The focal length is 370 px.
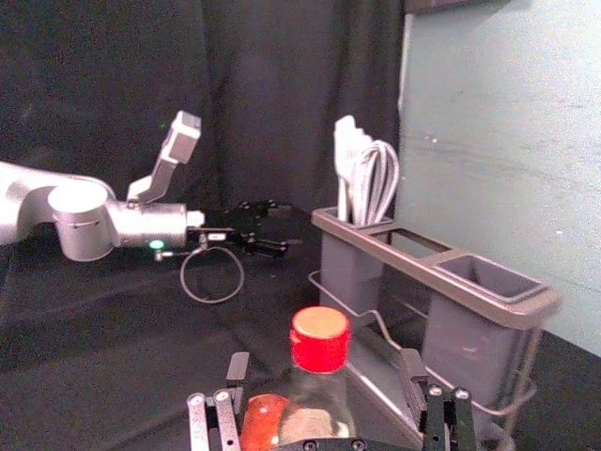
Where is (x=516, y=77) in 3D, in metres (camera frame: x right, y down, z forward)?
(0.431, -0.297, 0.731)

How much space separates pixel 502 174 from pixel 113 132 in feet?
2.732

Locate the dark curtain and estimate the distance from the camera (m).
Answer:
[104, 76], 0.733 m

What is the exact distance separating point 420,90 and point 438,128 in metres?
0.111

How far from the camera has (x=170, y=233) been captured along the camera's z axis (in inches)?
18.26

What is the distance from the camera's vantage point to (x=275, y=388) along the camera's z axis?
383mm

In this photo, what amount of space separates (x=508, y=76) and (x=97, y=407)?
0.874 meters

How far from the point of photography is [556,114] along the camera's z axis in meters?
0.684

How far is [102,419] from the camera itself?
1.134ft

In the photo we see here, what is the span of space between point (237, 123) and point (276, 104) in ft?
0.361

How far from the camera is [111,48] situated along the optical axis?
0.720 meters

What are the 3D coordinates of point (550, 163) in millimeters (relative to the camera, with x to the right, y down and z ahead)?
(483, -120, 706)

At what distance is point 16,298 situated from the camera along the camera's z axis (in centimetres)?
53.8

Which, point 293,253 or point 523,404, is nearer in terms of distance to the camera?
point 523,404

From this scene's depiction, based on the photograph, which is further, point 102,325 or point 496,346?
point 102,325

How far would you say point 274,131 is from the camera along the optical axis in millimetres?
945

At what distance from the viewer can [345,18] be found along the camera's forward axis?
2.943ft

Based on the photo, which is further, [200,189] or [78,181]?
[200,189]
